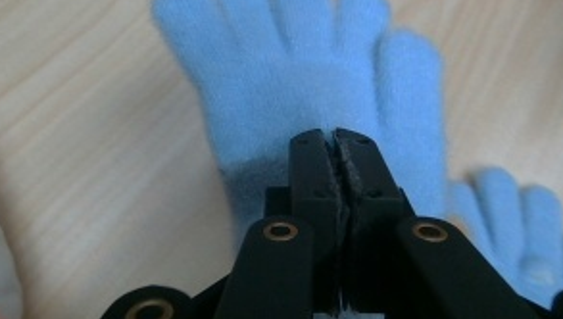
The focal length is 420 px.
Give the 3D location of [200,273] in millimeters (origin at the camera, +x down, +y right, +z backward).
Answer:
(46, -33, -172)

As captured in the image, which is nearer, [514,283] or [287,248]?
[287,248]

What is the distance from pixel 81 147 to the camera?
18.5cm

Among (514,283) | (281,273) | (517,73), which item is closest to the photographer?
(281,273)

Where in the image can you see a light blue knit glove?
(298, 52)

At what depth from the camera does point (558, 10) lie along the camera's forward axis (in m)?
0.233

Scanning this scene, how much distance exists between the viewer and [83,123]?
0.617 feet

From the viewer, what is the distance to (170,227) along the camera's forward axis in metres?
0.177

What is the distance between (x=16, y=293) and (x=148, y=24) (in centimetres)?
13.1

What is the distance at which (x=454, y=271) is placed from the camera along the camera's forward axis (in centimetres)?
6.2

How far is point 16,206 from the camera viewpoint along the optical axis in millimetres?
174

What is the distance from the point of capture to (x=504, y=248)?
178 mm

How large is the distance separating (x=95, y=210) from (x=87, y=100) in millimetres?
51

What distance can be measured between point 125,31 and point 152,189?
0.082 m

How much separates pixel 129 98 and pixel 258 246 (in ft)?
0.487

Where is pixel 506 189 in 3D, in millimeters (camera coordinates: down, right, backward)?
(14, 102, -187)

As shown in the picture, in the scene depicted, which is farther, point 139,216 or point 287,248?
point 139,216

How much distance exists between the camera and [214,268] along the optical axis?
0.173 m
